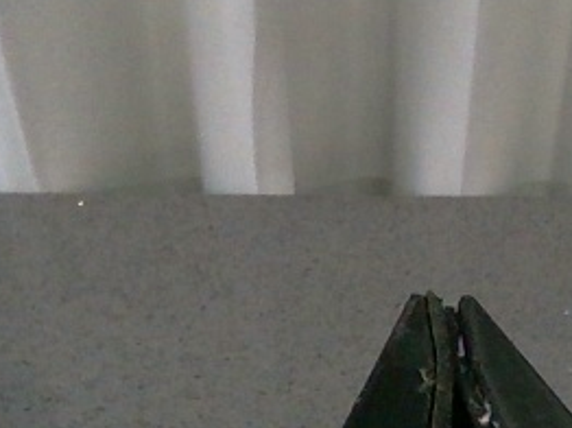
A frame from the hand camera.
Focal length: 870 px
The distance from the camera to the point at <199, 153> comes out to 64.0 cm.
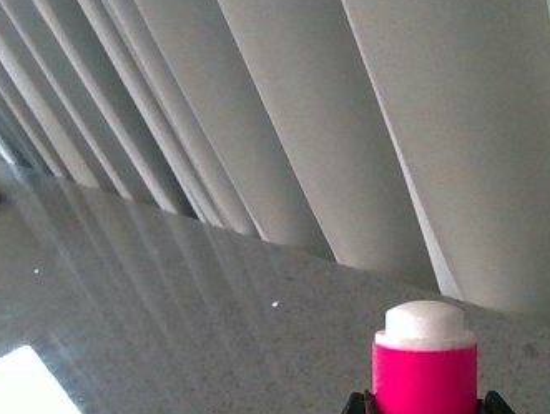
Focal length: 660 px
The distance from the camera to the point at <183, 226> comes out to 91.0 cm.
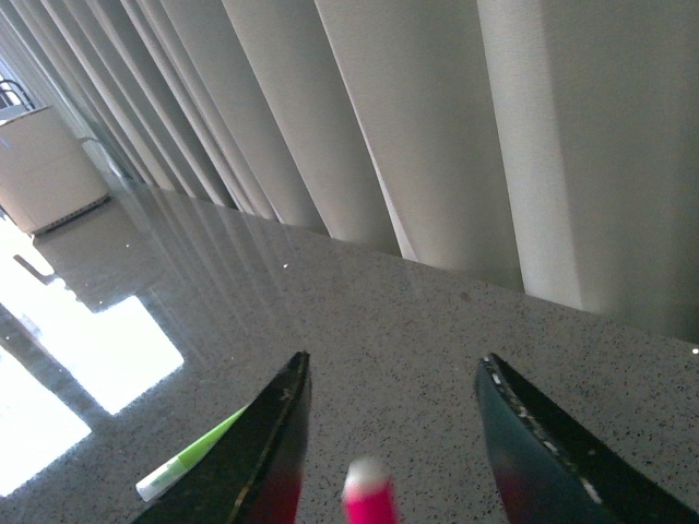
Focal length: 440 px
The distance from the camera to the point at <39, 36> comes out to 110.2 cm.
